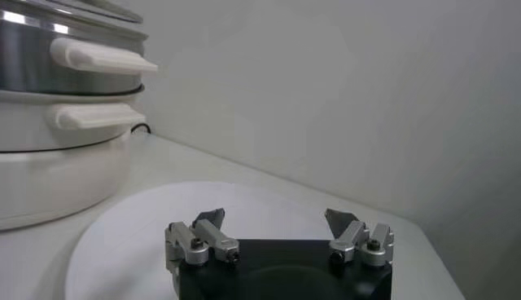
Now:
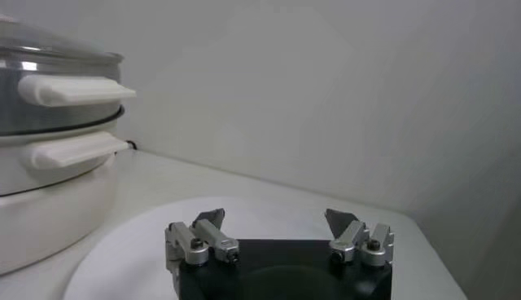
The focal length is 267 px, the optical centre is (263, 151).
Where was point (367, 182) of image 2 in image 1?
[376, 184]
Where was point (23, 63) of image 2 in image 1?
[57, 26]
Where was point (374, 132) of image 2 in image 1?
[387, 134]
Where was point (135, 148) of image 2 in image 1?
[149, 132]
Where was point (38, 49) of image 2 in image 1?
[71, 13]
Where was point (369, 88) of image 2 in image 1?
[386, 89]
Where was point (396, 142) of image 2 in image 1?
[408, 146]
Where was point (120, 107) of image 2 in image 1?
[141, 84]
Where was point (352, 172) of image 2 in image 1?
[361, 173]
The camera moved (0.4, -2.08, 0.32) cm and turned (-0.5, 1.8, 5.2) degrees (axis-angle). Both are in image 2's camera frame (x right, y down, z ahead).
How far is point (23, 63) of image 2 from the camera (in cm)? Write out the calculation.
Same point in image 1: (57, 26)
Lens distortion: small
With the camera's turn undone = (57, 26) rotated by (0.5, -1.8, -5.2) degrees = (31, 40)
Disparity in y = 40 - 63 = -23 px
Pixels from centre = 40 - 151 = -111 px
Depth = (focal length · move down - pixels from centre · move ahead) / disparity = (267 · (-2.08) - (-111) · 0.32) / (-23) = (-555.36 - (-35.52)) / (-23) = -519.84 / (-23) = 22.6 cm
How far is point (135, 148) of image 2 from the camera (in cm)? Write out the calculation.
Same point in image 1: (149, 132)
Lens distortion: small
With the camera's turn undone = (149, 132) rotated by (0.5, -1.8, -5.2) degrees = (138, 140)
Disparity in y = 140 - 148 = -8 px, too small to triangulate
Depth by eye ≈ 63.8 cm
